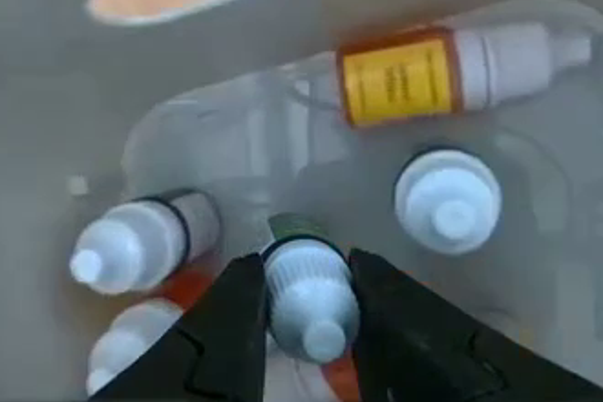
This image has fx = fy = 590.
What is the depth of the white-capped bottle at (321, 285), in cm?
9.1
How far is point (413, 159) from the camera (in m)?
0.113
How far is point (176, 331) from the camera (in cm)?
7.4
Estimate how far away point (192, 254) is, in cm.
12.0
